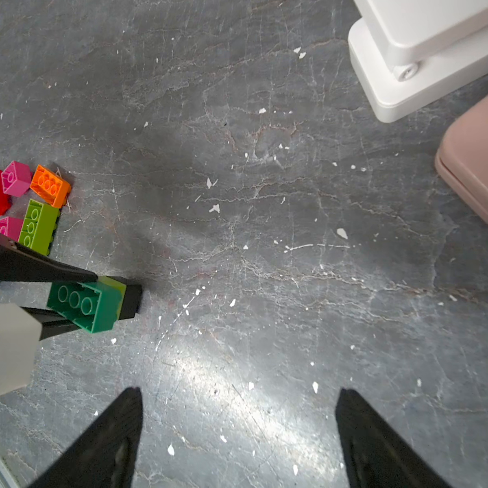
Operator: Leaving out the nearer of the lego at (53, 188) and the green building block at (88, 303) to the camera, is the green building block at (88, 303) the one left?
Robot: No
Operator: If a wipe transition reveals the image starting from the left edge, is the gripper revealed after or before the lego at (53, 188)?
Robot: After
